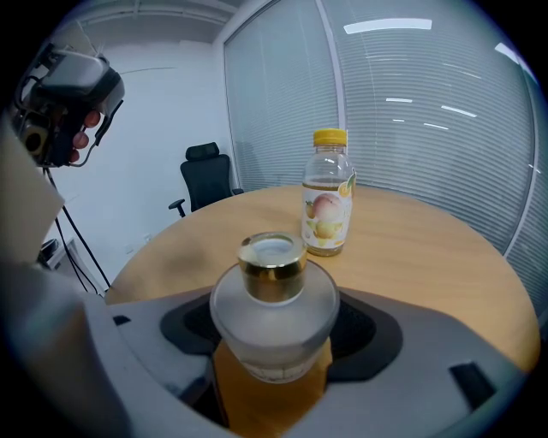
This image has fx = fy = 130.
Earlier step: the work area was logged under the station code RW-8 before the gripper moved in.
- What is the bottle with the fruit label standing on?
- The bottle is standing on the round table.
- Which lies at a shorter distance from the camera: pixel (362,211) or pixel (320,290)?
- pixel (320,290)
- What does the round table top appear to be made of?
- The table top appears to be made of wood or a wood-look laminate.
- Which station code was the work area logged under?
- The work area was logged under station code RW-8.
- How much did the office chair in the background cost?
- Can't tell from the photo.
